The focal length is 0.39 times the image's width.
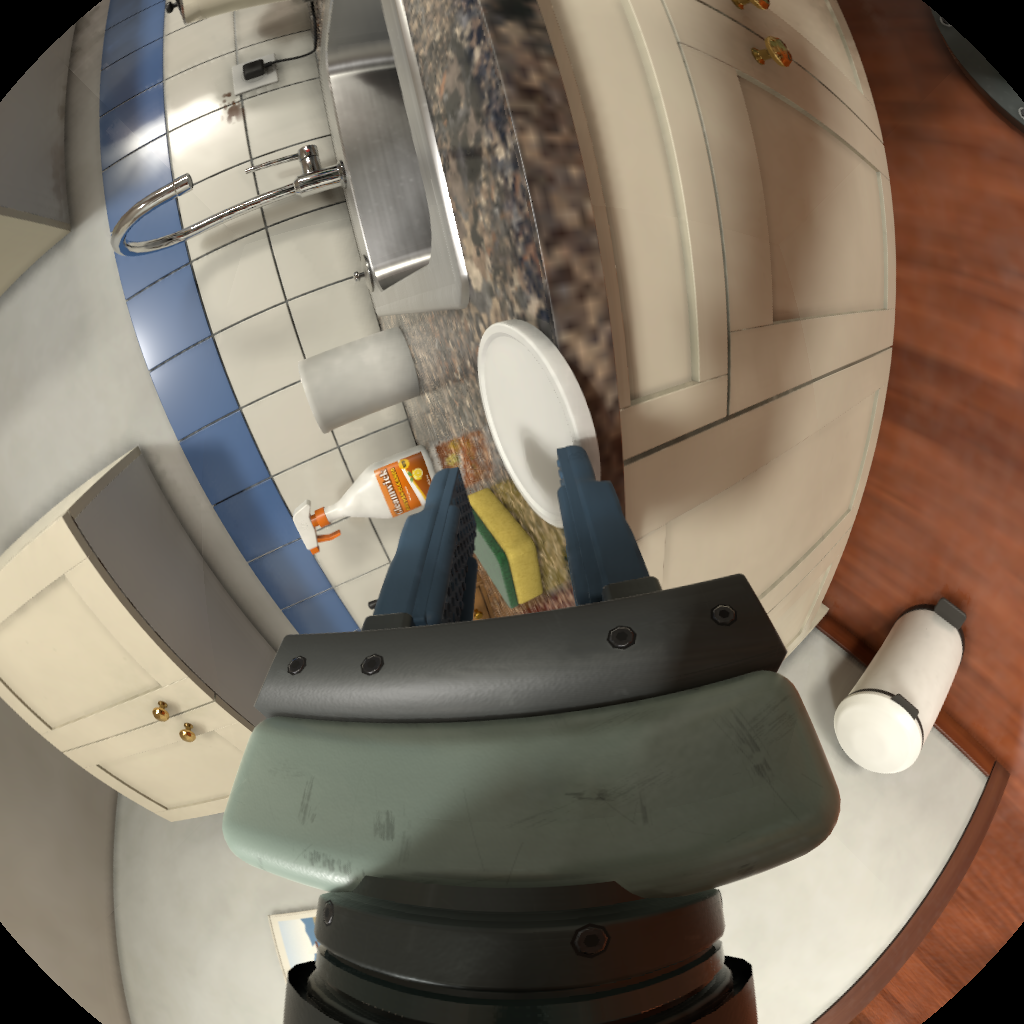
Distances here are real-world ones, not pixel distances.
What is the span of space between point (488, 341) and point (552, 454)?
0.236ft

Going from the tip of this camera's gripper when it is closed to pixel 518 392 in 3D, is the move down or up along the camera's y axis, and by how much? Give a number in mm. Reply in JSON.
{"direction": "up", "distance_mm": 51}

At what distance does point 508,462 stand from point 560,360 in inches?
4.24

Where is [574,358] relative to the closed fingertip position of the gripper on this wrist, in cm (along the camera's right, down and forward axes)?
(2.6, -5.7, 0.7)

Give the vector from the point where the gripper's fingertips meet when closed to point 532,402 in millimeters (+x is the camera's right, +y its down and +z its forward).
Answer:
(9, -43, 30)

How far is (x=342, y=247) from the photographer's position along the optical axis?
1.781 ft

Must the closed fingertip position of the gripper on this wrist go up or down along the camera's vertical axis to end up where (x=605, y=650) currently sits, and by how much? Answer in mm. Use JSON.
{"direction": "down", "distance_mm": 31}

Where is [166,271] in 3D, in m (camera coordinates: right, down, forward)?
(-0.602, -0.419, 0.407)

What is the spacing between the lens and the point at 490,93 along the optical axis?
0.096m

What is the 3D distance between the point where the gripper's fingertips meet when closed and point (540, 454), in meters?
0.053

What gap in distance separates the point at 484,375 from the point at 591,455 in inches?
4.07

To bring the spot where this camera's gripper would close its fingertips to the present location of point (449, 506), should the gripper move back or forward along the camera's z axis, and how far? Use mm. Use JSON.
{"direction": "back", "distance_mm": 29}

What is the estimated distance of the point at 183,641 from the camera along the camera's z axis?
0.484 m

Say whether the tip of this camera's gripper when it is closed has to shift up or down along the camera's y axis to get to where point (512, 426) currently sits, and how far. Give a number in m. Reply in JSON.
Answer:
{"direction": "up", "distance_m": 0.039}

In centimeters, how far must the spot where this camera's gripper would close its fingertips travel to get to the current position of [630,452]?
13.0

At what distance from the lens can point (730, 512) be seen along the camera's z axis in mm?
362

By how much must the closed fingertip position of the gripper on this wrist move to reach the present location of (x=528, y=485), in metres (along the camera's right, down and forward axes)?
(0.009, -0.007, 0.084)

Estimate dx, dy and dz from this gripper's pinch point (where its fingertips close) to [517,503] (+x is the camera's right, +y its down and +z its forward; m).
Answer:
(0.003, 0.003, 0.146)

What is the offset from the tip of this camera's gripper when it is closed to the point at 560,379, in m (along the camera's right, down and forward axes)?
(0.018, -0.044, -0.003)

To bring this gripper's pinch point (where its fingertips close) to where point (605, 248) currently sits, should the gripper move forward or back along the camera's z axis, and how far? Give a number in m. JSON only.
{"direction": "forward", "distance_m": 0.026}
